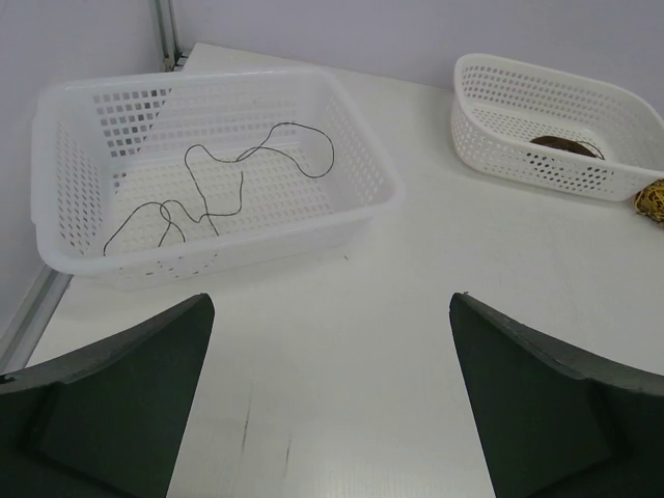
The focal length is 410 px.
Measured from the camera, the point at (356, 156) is 502 mm away.
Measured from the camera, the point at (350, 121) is 508 mm away.
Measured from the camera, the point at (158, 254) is 359 mm away.
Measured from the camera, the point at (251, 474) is 360 mm away.
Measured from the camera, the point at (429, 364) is 442 mm away.
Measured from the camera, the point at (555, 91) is 716 mm away.
